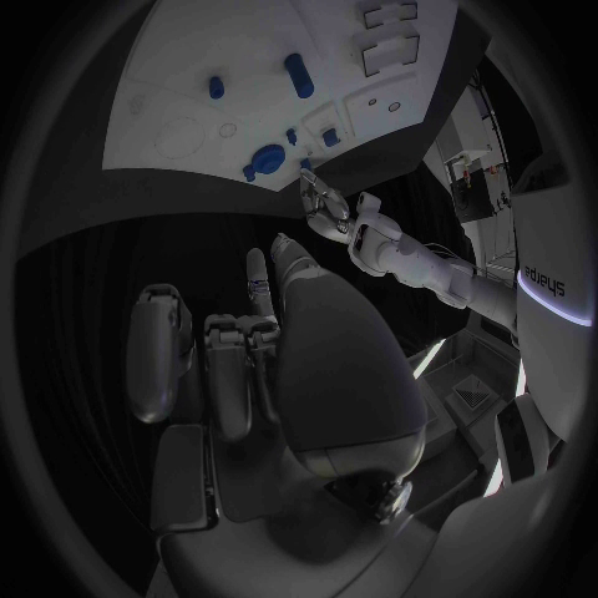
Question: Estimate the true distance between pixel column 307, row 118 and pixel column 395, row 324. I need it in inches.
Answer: 51.7 in.

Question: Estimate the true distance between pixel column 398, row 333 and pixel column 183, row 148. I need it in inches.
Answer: 58.6 in.

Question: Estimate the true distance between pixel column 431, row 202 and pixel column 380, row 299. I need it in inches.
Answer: 30.8 in.

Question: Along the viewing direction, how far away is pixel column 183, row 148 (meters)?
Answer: 0.162 m.

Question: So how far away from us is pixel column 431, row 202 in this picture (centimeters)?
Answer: 97.4 cm.

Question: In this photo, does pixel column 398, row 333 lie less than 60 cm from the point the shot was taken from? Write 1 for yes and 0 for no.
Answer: 0

